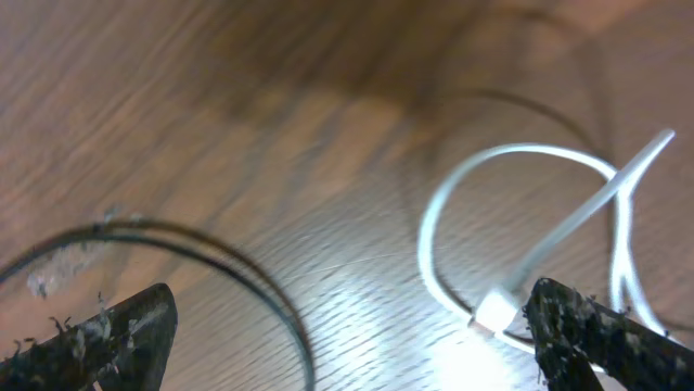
Given 110 mm, is the point at (197,203) nearer the camera than that? Reply YES or NO.
NO
What's farther from the viewpoint: the point at (405,51) or the point at (569,333)?
Probably the point at (405,51).
For the point at (157,318) and the point at (262,92), whose distance to the camera is larger?
The point at (262,92) is farther.
Quick one: depth of the point at (537,230)?
The camera is 154 mm from the point at (537,230).
Say how far the point at (262,92) is from the point at (197,203).
roughly 62 mm
